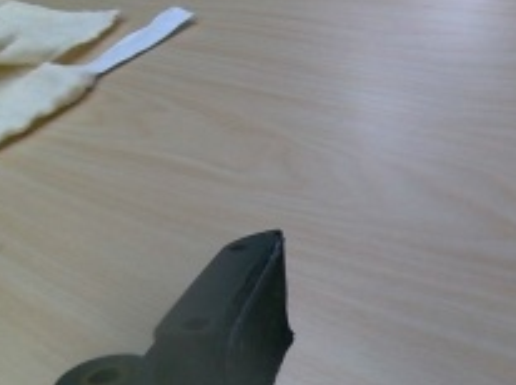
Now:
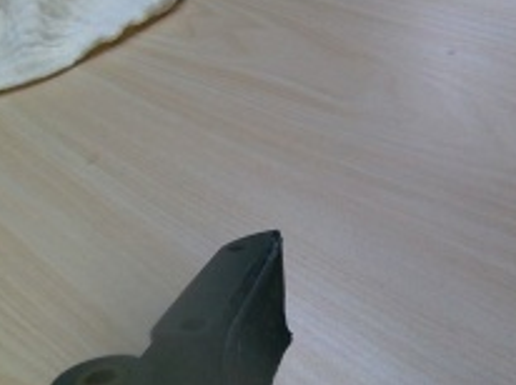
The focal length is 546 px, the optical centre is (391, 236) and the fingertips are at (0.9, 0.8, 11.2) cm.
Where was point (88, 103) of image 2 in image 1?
out of view
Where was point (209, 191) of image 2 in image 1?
[112, 269]
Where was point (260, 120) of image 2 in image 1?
[163, 198]
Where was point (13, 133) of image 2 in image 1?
out of view
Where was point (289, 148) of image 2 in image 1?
[189, 222]
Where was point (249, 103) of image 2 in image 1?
[152, 183]
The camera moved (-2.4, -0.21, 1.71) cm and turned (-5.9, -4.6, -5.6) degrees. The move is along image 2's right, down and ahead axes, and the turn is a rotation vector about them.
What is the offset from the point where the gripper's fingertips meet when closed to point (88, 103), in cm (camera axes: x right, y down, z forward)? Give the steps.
Same point in image 1: out of view, so can't triangulate
Depth by eye ≈ 26.0 cm
Right of the camera = (x - centre x) × depth / focal length = (88 - 391) × 26.0 / 546 = -14.4 cm
Down from the camera = (y - centre y) × depth / focal length = (103 - 236) × 26.0 / 546 = -6.3 cm
From the fingertips = (right, down, depth) - fingertips = (-14.4, -6.3, 26.0) - (0.9, 0.8, 11.2) = (-15.3, -7.1, 14.8) cm
Between the fingers? no
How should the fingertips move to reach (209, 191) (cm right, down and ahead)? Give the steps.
Same point in image 1: (112, 269)
Lens distortion: small
With the camera's turn undone = (112, 269) rotated by (5.9, 4.6, 5.6) degrees = (166, 188)
Shift in x = 166 - 209 = -43 px
Pixels from centre = 166 - 391 = -225 px
Depth = (focal length × move right - pixels from centre × move ahead) / shift = (546 × (-2.4) - (-225) × 1.71) / (-43) = (-1310.4 - (-384.75)) / (-43) = -925.65 / (-43) = 21.5 cm
Right of the camera = (x - centre x) × depth / focal length = (209 - 391) × 21.5 / 546 = -7.2 cm
Down from the camera = (y - centre y) × depth / focal length = (191 - 236) × 21.5 / 546 = -1.8 cm
From the fingertips = (right, down, depth) - fingertips = (-7.2, -1.8, 21.5) - (0.9, 0.8, 11.2) = (-8.1, -2.6, 10.3) cm
Between the fingers? no
